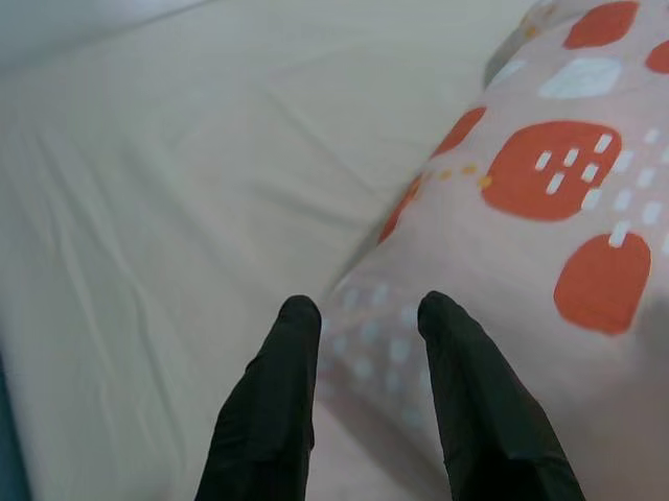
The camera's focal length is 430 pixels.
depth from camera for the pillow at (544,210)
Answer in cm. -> 24.2cm.
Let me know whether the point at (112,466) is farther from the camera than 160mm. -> Yes.
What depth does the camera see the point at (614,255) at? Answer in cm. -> 22.0cm.
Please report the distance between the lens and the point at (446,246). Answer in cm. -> 24.8cm.
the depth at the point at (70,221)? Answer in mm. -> 469mm.
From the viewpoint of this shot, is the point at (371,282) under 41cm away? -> Yes.
